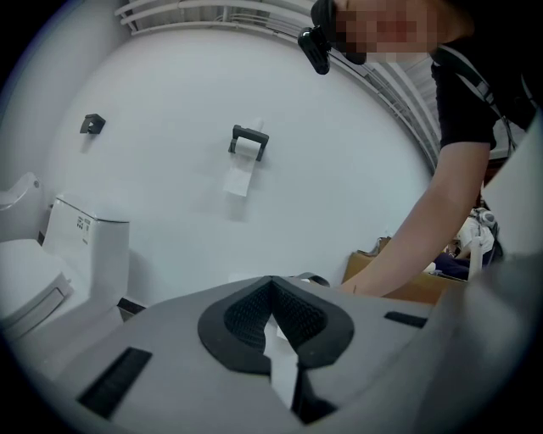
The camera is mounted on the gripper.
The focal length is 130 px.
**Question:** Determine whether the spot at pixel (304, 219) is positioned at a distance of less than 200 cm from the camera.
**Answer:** Yep

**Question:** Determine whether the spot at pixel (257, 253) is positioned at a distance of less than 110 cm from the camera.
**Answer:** Yep

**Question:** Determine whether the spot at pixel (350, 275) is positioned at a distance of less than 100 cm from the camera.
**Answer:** Yep

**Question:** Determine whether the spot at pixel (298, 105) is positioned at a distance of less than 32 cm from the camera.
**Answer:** Nope

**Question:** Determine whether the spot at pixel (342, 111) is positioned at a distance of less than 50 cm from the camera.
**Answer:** Nope

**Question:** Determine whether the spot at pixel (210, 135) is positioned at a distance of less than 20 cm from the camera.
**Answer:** Nope

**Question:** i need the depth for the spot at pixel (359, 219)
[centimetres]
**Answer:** Approximately 76.9 cm

